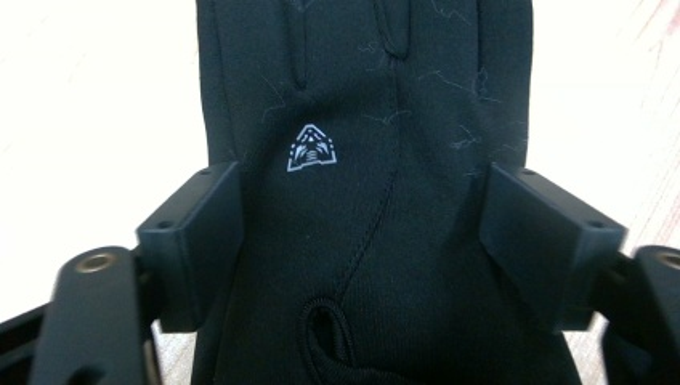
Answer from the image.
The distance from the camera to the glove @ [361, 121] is 105 millimetres.
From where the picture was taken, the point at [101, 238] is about 108 millimetres away.
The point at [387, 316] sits 91 millimetres from the camera.
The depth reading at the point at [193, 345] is 90 millimetres.
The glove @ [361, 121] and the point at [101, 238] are 88 millimetres apart.
